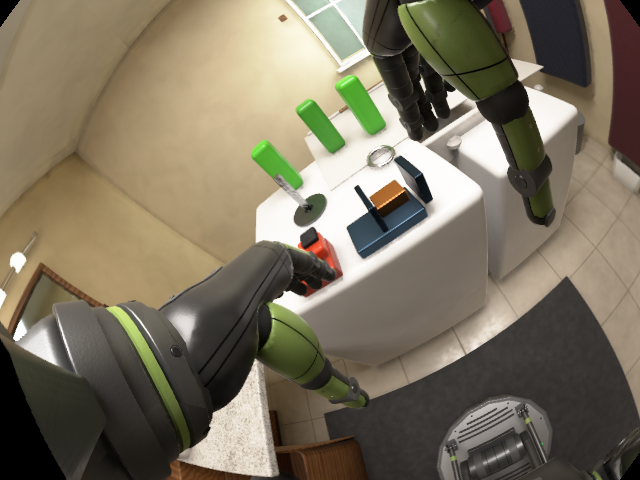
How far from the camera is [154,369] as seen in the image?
44 mm

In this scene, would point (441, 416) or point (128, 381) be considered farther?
point (441, 416)

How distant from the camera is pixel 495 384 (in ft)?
2.51

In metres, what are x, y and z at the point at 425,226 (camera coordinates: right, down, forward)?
(0.255, -0.033, 0.519)

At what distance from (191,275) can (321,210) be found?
2209mm

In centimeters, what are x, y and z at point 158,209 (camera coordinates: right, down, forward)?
(-187.5, -35.4, 222.0)

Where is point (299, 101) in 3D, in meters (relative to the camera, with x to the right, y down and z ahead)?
(-0.188, -1.270, 1.858)

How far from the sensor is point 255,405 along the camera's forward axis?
1.948 feet

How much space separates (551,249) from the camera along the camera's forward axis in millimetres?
891

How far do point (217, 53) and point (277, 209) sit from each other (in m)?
1.65

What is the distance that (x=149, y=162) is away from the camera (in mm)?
1850

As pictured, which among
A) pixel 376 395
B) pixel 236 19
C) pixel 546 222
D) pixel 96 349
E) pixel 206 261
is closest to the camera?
pixel 96 349

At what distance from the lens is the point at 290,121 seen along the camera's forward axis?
197.2 centimetres

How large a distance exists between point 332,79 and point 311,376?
226.6 centimetres

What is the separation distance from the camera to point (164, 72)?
4.402 feet

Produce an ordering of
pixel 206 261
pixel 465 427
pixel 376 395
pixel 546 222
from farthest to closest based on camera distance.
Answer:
pixel 206 261, pixel 376 395, pixel 465 427, pixel 546 222

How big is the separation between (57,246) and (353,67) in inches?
120.42

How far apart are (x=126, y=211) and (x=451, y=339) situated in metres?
3.10

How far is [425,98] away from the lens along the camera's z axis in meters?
0.14

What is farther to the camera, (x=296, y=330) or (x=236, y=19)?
(x=236, y=19)

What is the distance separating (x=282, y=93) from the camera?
177.6 centimetres

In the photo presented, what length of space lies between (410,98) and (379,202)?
1.415 feet
